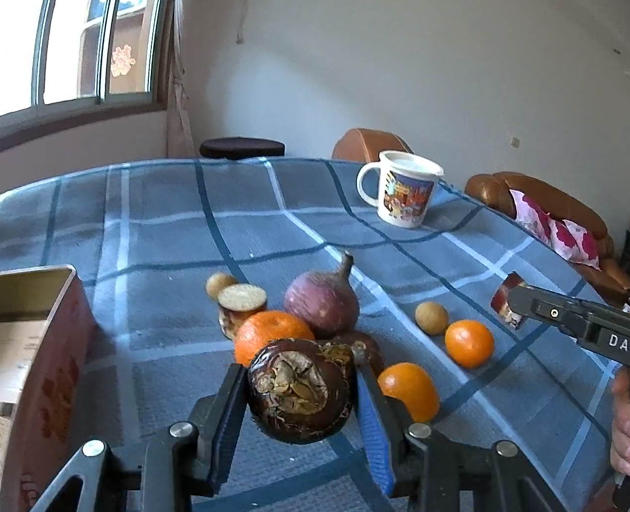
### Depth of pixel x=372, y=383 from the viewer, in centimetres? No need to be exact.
10 centimetres.

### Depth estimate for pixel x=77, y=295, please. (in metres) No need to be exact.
0.16 metres.

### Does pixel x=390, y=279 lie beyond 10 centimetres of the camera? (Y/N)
Y.

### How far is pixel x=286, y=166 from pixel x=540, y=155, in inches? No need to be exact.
121 inches.

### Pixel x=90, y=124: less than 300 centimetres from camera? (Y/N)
Y.

